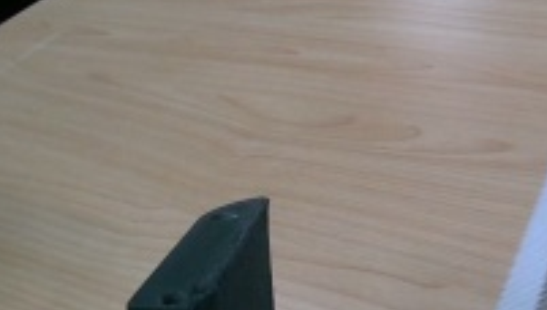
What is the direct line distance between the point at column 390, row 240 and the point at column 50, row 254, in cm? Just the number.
17.3

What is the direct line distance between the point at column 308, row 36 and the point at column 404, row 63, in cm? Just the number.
8.4

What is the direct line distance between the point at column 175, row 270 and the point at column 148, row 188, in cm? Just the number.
26.5

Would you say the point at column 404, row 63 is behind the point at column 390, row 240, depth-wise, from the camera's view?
Yes

